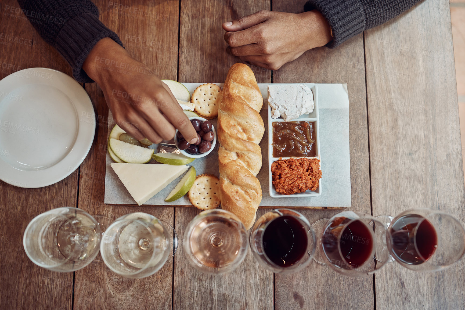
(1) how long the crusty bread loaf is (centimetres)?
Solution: 25.1 cm end to end.
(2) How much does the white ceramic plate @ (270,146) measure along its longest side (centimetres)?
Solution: Somewhere around 17.9 cm.
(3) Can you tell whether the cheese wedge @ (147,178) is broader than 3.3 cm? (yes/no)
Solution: Yes
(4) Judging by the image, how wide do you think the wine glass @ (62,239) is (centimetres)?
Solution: I'd estimate 8.8 cm.
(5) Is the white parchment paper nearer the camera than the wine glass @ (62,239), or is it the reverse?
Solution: The wine glass is nearer the lens.
